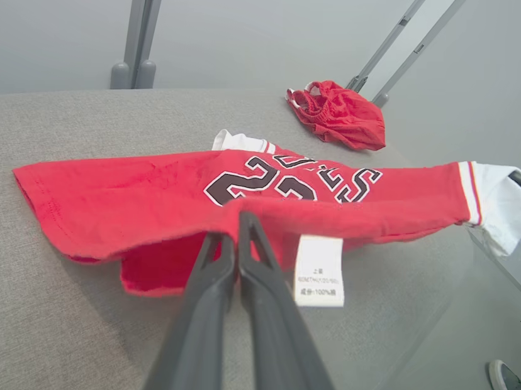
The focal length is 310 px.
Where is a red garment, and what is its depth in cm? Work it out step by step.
Pixel: (341, 117)
Edges: (287, 92), (384, 137)
Apparent size = √((384 − 287)² + (137 − 92)²) = 107 px
Real size ≈ 19.8 cm
Distance = focal length × real size ÷ apparent size = 310 × 19.8 ÷ 107 = 57.4 cm
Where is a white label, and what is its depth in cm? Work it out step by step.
Pixel: (319, 275)
Edges: (319, 236), (319, 306)
Apparent size = 306 − 236 = 70 px
Real size ≈ 2.9 cm
Distance = focal length × real size ÷ apparent size = 310 × 2.9 ÷ 70 = 12.8 cm
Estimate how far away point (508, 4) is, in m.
0.979
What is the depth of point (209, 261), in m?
0.085
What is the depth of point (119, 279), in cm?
26.5
